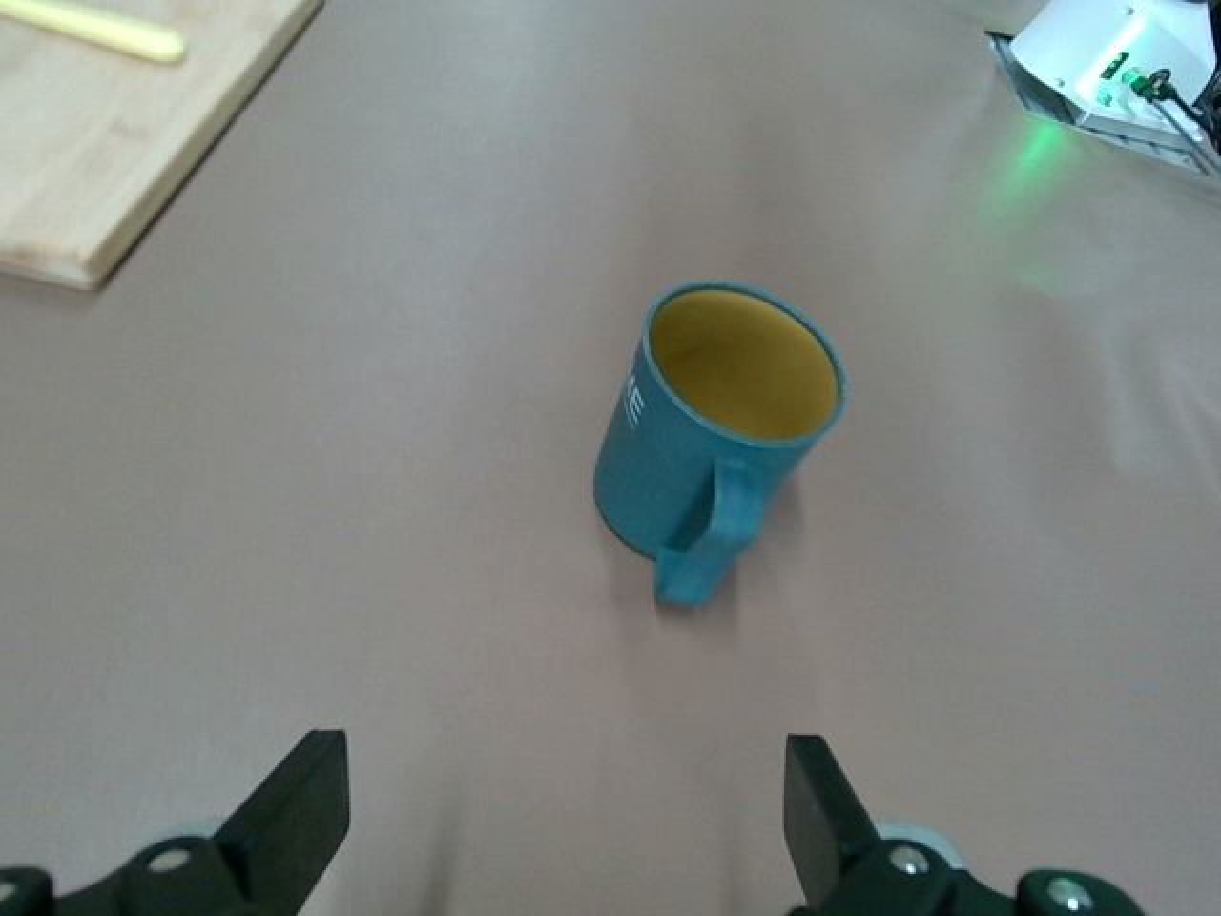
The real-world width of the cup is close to 6.7 centimeters.
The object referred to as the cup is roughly 11.7 centimeters long.
